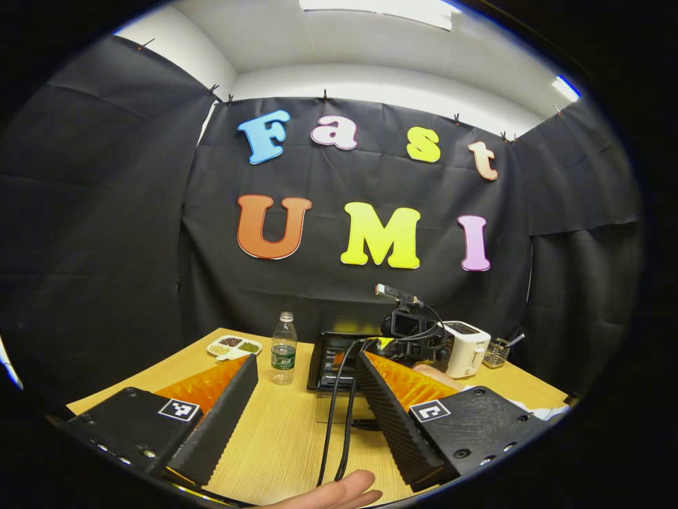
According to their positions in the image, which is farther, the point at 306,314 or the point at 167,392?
the point at 306,314

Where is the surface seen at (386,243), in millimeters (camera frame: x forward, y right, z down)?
(906, 195, -51)

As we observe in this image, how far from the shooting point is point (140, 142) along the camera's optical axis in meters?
0.49

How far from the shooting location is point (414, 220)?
0.92m

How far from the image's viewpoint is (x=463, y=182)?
3.088ft

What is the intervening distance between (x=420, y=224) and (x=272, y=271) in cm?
65.6

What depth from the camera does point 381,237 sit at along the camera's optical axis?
2.974 feet

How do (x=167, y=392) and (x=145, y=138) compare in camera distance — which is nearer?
(x=167, y=392)

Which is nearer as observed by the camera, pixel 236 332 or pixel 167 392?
pixel 167 392

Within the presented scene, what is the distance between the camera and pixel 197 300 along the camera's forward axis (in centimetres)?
80.7

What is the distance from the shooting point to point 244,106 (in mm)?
921

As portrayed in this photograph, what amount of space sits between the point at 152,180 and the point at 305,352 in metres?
0.93

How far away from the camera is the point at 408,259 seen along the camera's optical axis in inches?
35.69

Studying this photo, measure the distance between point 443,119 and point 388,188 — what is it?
69.4 cm

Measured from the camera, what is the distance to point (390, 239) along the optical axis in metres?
0.91

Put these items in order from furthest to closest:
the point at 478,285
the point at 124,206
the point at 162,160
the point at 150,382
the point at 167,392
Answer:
1. the point at 478,285
2. the point at 162,160
3. the point at 124,206
4. the point at 150,382
5. the point at 167,392

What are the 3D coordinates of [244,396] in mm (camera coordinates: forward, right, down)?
(94, -50, 91)

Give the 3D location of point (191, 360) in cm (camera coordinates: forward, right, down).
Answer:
(45.4, -39.1, 32.9)

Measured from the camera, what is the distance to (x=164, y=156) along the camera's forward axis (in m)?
0.64

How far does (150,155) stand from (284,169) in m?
0.60

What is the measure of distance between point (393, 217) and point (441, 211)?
0.25 m

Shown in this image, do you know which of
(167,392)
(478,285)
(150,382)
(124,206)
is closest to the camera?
(167,392)

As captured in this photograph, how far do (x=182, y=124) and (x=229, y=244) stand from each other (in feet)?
2.32
